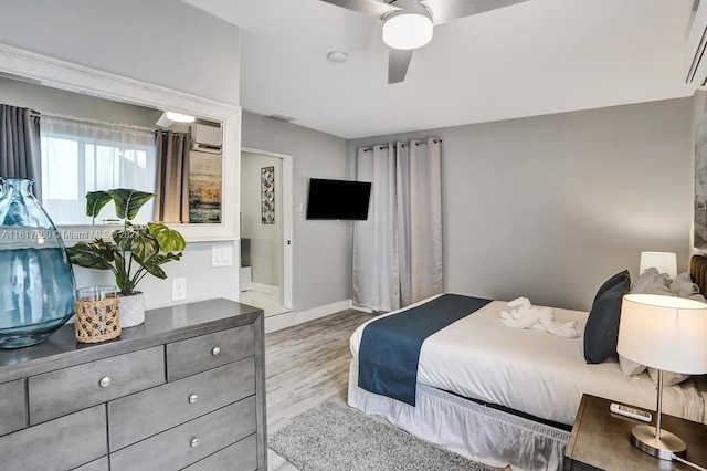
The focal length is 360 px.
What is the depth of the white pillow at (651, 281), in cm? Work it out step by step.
Edge pixels: (630, 293), (672, 295)
Physical size ≈ 26.0 cm
Apparent size = √((672 - 630)² + (295 - 293)²) = 42 px
Depth = focal length × physical size / apparent size = 360 × 26.0 / 42 = 222.9 cm
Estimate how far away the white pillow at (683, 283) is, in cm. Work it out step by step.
Edge pixels: (669, 288), (698, 288)
Physical size ≈ 16.6 cm
Apparent size = 698 - 669 = 29 px
Depth = focal length × physical size / apparent size = 360 × 16.6 / 29 = 206.1 cm
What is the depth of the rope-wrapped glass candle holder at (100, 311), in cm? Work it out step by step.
Edge pixels: (98, 285), (97, 343)
Physical size ≈ 20.8 cm
Apparent size = √((98 - 97)² + (343 - 285)²) = 58 px
Depth = focal length × physical size / apparent size = 360 × 20.8 / 58 = 129.1 cm
